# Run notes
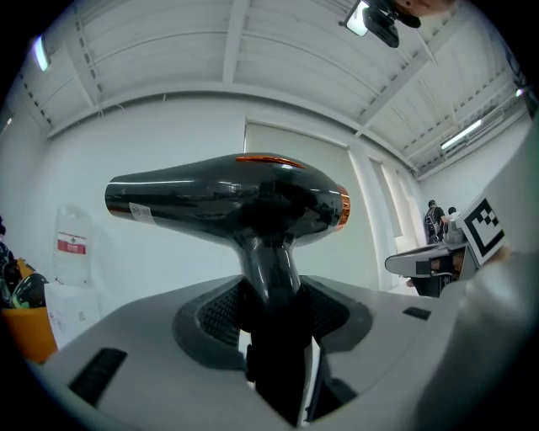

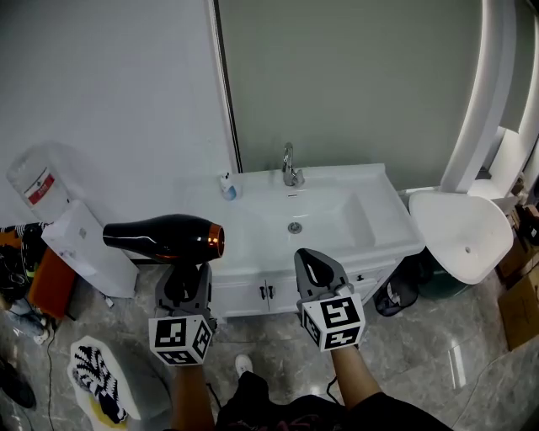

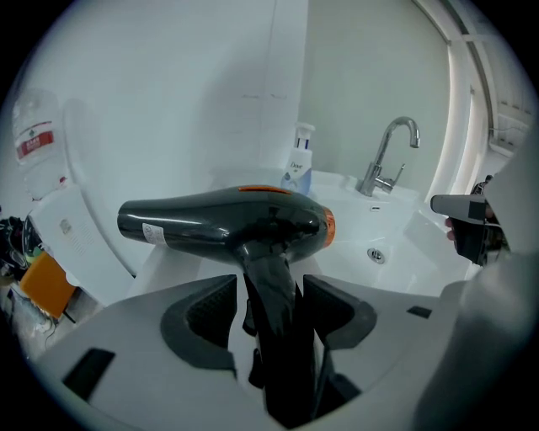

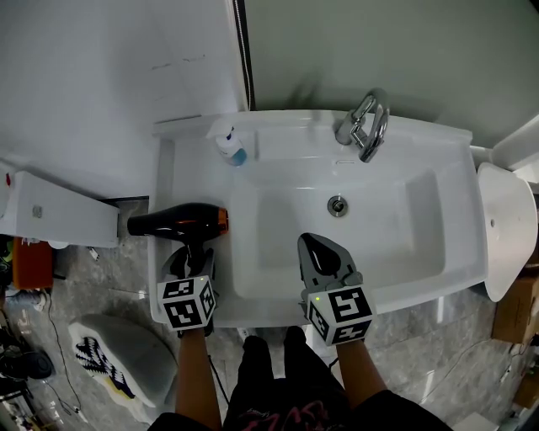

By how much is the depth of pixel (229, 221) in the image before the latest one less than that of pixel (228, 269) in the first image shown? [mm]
543 mm.
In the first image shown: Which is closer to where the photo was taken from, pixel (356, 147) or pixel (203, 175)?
Pixel (203, 175).
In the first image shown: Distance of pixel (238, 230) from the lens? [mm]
Approximately 97 mm.
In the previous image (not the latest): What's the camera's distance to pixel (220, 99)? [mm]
Approximately 248 mm.
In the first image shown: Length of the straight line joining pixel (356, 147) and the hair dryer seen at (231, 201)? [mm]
Approximately 2066 mm.
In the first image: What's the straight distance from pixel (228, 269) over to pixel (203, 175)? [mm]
Approximately 662 mm.
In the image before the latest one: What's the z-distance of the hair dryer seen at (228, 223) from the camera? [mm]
Approximately 99 mm.
